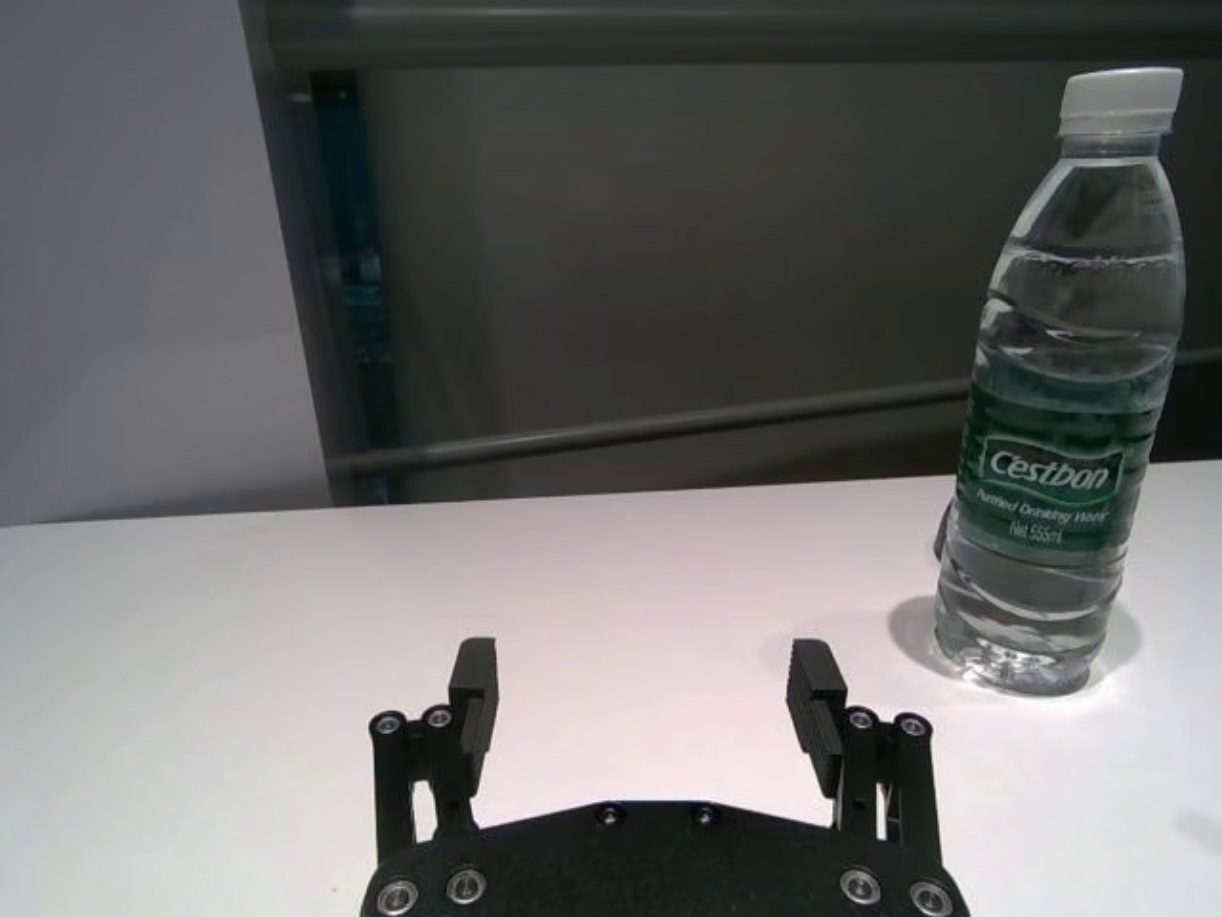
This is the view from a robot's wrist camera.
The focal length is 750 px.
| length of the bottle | 21 centimetres |
